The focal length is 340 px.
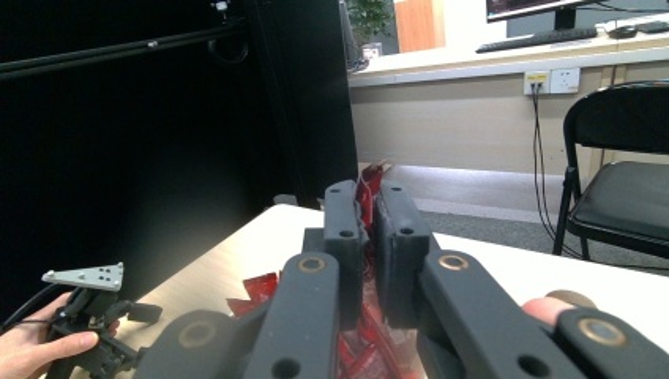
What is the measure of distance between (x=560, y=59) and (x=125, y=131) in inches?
60.09

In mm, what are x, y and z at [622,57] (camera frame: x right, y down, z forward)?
(990, -454, 1164)

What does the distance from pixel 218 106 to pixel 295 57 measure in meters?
0.351

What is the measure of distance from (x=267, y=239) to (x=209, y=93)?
2.788 feet

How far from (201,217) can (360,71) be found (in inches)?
43.02

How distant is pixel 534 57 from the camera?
1.294 meters

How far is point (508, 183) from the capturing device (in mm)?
1891

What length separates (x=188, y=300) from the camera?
52.9cm

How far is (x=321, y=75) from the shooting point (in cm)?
134.5

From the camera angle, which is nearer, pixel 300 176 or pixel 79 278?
pixel 79 278

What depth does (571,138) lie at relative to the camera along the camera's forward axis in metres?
0.850

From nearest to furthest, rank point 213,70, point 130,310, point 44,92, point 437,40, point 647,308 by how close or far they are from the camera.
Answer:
point 647,308 < point 130,310 < point 44,92 < point 213,70 < point 437,40

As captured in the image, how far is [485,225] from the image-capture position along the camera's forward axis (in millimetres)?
1672

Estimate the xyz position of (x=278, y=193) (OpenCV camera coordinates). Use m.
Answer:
(-0.246, 0.014, 1.547)

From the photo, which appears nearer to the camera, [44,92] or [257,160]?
[44,92]

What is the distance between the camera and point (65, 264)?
39.77 inches

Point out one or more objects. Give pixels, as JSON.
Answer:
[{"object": "red packet", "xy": [366, 193]}]

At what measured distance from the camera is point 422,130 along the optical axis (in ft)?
5.583
